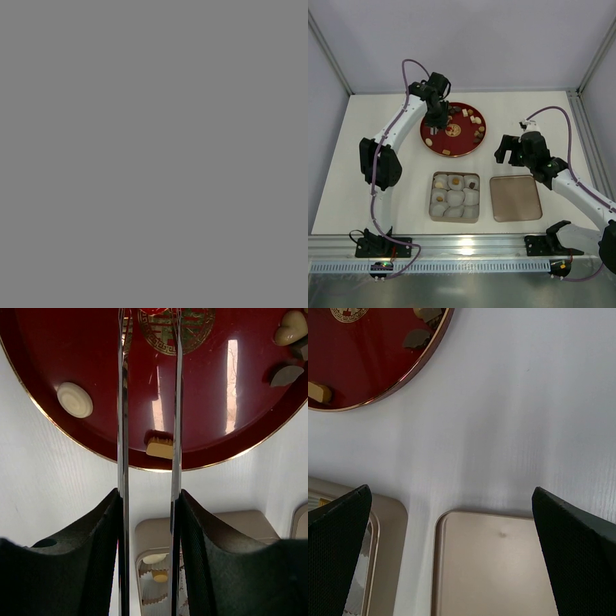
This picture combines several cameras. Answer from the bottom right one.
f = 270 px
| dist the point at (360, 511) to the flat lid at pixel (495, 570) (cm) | 18 |
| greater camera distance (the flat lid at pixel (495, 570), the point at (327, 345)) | point at (327, 345) |
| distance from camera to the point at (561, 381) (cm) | 25 |
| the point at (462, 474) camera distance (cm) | 28 |
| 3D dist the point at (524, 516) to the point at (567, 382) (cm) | 13 |
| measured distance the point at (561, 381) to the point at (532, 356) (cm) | 4 |
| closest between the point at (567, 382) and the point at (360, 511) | point at (360, 511) |
